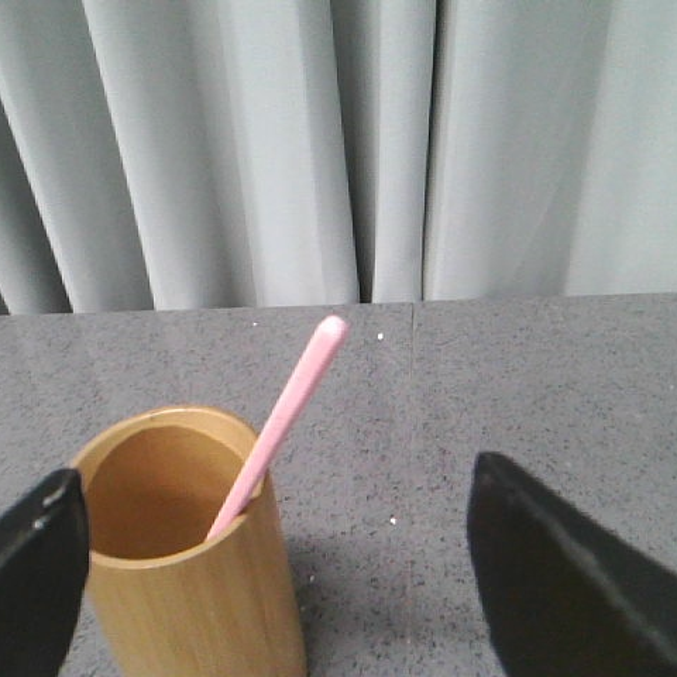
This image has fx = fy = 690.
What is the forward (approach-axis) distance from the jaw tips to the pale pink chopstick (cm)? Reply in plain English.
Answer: The gripper's remaining advance to be level with the pale pink chopstick is 6.6 cm.
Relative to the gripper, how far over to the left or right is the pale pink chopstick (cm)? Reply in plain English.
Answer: Seen from the wrist camera, the pale pink chopstick is offset from the fingertips by 1.1 cm to the right.
